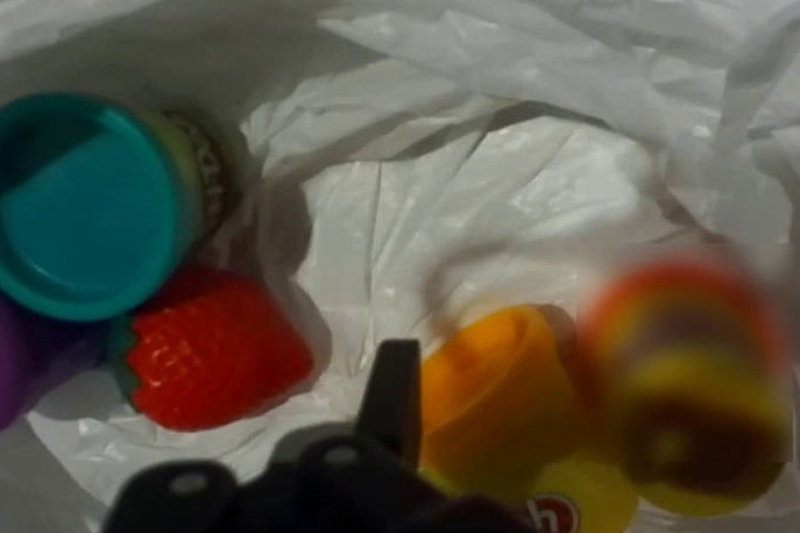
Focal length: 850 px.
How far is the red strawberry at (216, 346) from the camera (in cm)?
20.9
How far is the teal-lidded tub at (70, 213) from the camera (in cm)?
19.4
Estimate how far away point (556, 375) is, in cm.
21.1
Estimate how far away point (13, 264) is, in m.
0.192
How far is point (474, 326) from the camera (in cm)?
22.2
